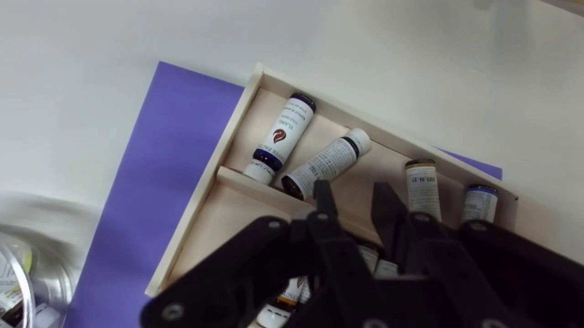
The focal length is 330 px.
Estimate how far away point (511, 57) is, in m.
0.369
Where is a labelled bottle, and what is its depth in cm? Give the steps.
Location: (272, 151)
Opposite edges: (255, 179), (307, 96)
Size in pixels = √((307 - 255)² + (179 - 96)²) = 98 px
Real size ≈ 7.8 cm
Depth = focal length · real size / size in pixels = 330 · 7.8 / 98 = 26.3 cm
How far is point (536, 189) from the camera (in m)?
0.335
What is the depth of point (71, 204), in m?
0.233
